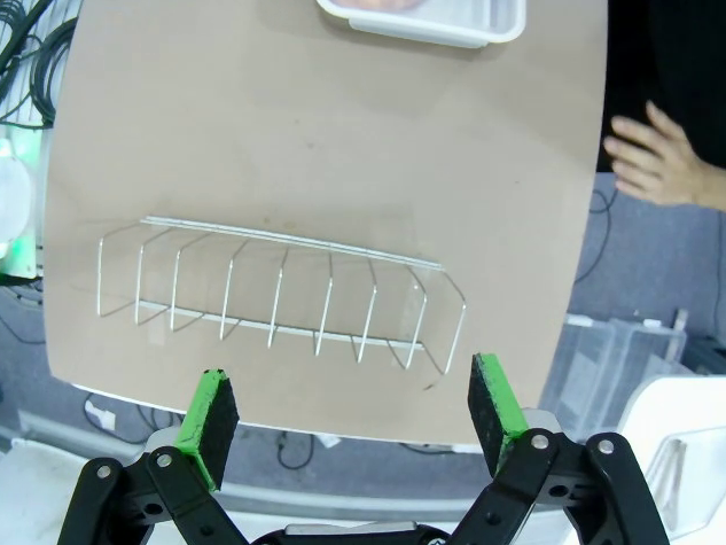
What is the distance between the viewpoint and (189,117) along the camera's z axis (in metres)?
0.362

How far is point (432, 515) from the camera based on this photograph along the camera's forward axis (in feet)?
5.004

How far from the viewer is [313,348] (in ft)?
1.367

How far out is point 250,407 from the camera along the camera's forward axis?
42.4 cm

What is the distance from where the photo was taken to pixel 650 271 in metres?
1.405

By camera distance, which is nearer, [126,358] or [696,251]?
[126,358]

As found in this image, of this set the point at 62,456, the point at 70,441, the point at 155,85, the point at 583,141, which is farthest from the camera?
the point at 70,441

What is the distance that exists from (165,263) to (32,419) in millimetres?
1676

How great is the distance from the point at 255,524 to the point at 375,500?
49.9 centimetres

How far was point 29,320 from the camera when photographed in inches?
49.34

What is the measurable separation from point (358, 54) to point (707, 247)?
186.7 centimetres

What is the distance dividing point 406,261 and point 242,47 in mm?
267

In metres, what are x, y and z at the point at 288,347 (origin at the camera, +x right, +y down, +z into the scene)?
(-0.076, 0.075, 0.414)

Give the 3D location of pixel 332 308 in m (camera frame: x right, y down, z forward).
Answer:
(-0.031, 0.035, 0.410)

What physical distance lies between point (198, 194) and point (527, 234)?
33.5 cm

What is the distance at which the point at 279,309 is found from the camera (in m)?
0.406

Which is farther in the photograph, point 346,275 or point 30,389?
point 30,389

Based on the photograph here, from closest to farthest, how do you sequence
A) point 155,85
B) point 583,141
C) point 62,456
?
1. point 155,85
2. point 583,141
3. point 62,456

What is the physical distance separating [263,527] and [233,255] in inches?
54.11

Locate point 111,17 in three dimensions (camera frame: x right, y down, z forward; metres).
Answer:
(-0.269, -0.276, 0.329)

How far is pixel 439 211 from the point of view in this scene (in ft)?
1.321

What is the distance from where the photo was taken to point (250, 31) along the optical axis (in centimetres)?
35.1

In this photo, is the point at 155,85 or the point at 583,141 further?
the point at 583,141
